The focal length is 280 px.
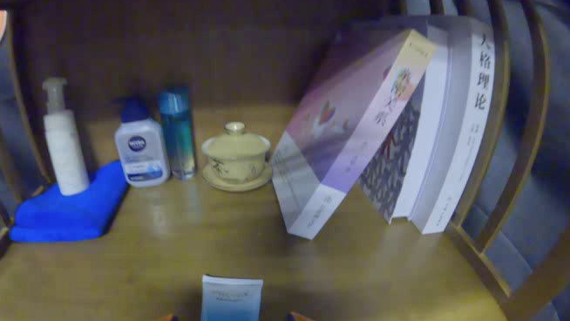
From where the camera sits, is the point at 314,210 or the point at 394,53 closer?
the point at 394,53

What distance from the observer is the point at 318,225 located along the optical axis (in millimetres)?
262

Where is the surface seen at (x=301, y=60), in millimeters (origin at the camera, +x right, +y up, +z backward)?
(28, 156, -359)

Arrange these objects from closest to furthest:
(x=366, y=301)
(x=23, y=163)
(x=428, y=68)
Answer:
(x=366, y=301)
(x=428, y=68)
(x=23, y=163)

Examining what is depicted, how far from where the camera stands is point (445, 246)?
263 mm

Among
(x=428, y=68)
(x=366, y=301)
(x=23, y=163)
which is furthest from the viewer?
(x=23, y=163)

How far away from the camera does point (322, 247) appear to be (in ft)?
0.840

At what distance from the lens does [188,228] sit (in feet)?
0.887

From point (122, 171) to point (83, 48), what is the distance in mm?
216

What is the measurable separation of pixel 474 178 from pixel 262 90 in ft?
0.941

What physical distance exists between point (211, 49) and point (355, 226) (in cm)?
29.9

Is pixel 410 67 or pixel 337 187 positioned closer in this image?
pixel 410 67

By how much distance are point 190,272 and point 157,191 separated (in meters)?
0.169

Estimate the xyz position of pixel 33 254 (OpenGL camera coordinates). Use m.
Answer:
(-0.272, -0.104, -0.196)

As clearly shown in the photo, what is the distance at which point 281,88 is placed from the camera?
373 mm

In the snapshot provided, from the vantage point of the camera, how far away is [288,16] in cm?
32.7

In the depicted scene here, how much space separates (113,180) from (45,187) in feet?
0.398

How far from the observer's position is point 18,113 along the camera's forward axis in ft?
0.825

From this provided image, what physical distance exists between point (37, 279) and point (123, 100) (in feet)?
0.839

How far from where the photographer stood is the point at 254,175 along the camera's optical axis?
33.6 centimetres

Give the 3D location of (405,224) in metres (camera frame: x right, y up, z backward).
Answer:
(0.143, -0.078, -0.298)

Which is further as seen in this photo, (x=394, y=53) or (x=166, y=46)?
(x=166, y=46)

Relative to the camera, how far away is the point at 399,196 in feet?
0.940
